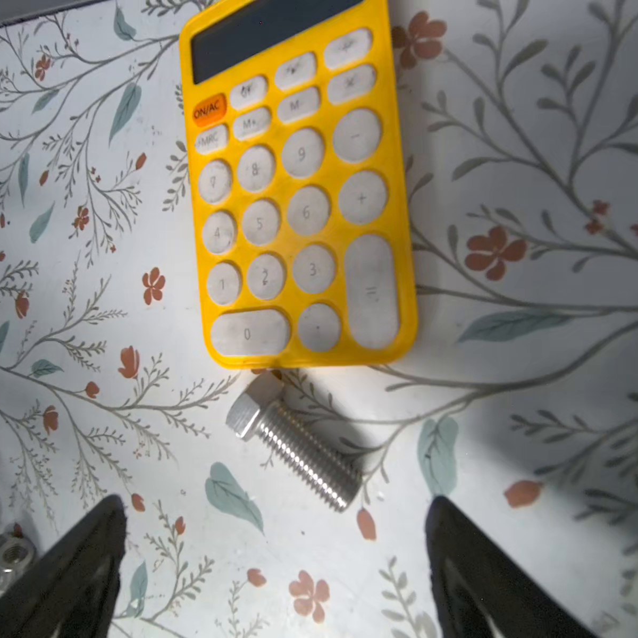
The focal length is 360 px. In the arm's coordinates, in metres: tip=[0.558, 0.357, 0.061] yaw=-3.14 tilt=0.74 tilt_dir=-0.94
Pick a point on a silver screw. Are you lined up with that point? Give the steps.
Silver screw: at (295, 447)
Where the gripper would land if lowered vertically: (320, 474)
Offset right in the picture ≈ -0.009 m
Offset up in the picture ≈ 0.009 m
Picture right, in the arm's axes = (cos(yaw), sin(yaw)) = (cos(-3.14), sin(-3.14)) = (-1.000, -0.002)
Picture up, in the arm's axes = (-sin(yaw), cos(yaw)) = (0.002, -1.000)
Move = offset right · picture right + offset up · picture up = -0.009 · (-1.000, -0.002) + 0.009 · (0.002, -1.000) = (0.009, -0.009) m
New position = tip + move = (0.558, 0.357) + (0.009, -0.009) = (0.567, 0.348) m
Distance to move = √(0.009² + (-0.009)²) = 0.013 m
Lined up (within 0.02 m)? 0.013 < 0.02, so yes
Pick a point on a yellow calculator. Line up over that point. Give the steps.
Yellow calculator: at (297, 182)
Where the gripper would land if lowered vertically: (320, 474)
Offset right in the picture ≈ -0.004 m
Offset up in the picture ≈ 0.098 m
Picture right, in the arm's axes = (cos(yaw), sin(yaw)) = (cos(-3.14), sin(-3.14)) = (-1.000, -0.002)
Picture up, in the arm's axes = (-sin(yaw), cos(yaw)) = (0.002, -1.000)
Move = offset right · picture right + offset up · picture up = -0.004 · (-1.000, -0.002) + 0.098 · (0.002, -1.000) = (0.004, -0.098) m
New position = tip + move = (0.558, 0.357) + (0.004, -0.098) = (0.562, 0.259) m
Distance to move = √(0.004² + (-0.098)²) = 0.098 m
Already lined up (within 0.02 m)? 0.098 ≥ 0.02, so no
